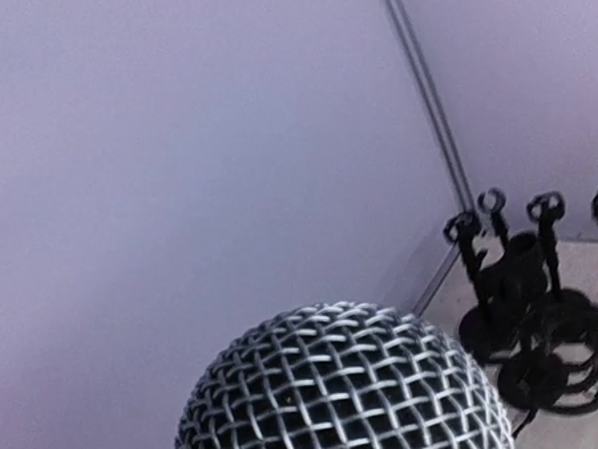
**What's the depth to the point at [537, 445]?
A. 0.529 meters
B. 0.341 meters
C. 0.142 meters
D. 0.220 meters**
A.

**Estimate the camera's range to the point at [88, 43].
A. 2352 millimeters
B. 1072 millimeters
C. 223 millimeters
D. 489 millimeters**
D.

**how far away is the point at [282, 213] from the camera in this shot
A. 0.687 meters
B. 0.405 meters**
A.

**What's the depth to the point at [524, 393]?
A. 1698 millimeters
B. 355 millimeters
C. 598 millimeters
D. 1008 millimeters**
C.

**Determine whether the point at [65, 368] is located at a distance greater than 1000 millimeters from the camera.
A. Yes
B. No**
B.

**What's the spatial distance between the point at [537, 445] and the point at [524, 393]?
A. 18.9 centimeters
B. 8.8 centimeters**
B.

